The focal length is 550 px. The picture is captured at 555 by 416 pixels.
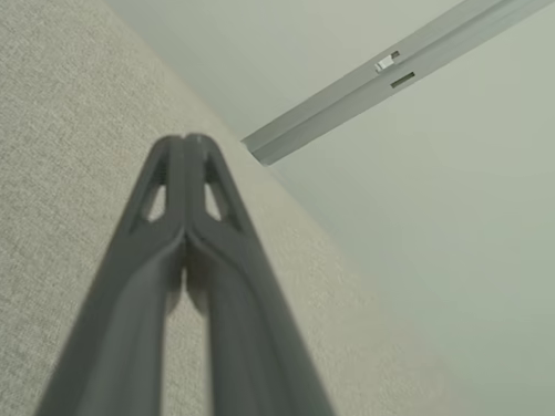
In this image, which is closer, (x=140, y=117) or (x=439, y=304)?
(x=140, y=117)

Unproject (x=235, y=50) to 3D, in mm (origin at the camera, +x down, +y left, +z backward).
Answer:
(-222, 56, -743)

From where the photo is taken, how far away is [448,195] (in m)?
0.952

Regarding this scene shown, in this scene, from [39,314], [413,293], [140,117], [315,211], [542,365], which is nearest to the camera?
[39,314]

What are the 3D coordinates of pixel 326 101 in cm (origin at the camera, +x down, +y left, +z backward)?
(-15.9, -7.2, -81.4)

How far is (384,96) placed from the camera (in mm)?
819

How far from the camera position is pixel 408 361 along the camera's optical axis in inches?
22.34

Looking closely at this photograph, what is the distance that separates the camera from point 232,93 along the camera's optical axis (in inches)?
31.09

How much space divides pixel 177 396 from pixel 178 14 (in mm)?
568

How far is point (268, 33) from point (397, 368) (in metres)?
0.444

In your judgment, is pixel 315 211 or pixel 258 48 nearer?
pixel 258 48

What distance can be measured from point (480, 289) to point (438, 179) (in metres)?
0.281

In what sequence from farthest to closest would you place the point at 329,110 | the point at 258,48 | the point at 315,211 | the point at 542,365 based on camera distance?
1. the point at 542,365
2. the point at 315,211
3. the point at 329,110
4. the point at 258,48

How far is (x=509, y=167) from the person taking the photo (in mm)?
924

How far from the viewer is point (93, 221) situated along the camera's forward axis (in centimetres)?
25.9

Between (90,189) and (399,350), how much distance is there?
0.384m

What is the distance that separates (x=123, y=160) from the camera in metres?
0.303

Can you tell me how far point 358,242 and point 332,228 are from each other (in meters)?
0.058

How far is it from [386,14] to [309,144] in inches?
8.99

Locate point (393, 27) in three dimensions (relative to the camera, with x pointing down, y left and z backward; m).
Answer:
(-0.245, -0.157, -0.744)

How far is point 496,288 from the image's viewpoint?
1106 mm

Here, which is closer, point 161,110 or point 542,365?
point 161,110

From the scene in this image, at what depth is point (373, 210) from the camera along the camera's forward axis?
0.964m
